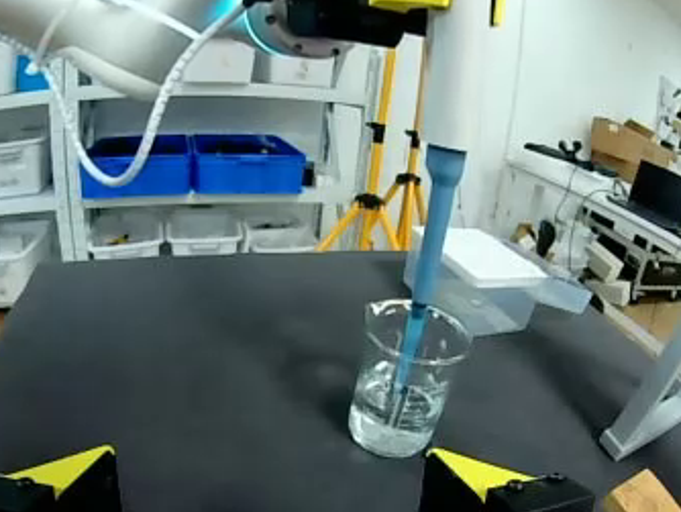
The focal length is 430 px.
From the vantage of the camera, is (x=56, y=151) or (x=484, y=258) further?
(x=56, y=151)

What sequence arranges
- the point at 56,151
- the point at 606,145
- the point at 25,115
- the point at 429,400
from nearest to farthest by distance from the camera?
the point at 429,400 → the point at 56,151 → the point at 25,115 → the point at 606,145

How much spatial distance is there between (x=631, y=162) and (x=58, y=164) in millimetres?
3422

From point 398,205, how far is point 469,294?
1981mm

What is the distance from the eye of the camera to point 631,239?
105.56 inches

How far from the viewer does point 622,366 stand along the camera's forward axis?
1.273 ft

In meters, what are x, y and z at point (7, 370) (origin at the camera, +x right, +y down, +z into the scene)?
(-0.257, 0.084, 0.252)

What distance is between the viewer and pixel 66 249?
1.460 m

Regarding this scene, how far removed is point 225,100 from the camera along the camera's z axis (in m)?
1.962

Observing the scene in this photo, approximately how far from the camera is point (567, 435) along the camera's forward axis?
0.284m

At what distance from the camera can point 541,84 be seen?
2.531 metres

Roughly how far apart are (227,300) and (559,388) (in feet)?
1.067

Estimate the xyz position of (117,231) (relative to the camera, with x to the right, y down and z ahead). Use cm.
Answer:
(-96.5, -12.6, 170.1)

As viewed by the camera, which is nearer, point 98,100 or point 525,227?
point 98,100

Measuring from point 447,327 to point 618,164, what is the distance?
320.8 cm

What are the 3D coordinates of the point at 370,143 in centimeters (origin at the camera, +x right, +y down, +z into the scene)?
(12.4, -44.4, 167.1)

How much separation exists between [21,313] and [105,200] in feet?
4.137

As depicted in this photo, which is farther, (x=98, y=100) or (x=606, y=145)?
(x=606, y=145)

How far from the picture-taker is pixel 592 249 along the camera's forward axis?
2581 millimetres

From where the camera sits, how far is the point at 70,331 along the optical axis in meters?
0.315

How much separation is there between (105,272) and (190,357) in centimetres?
19.0

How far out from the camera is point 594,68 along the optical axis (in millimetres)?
2624

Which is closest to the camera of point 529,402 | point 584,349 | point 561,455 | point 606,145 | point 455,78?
point 455,78
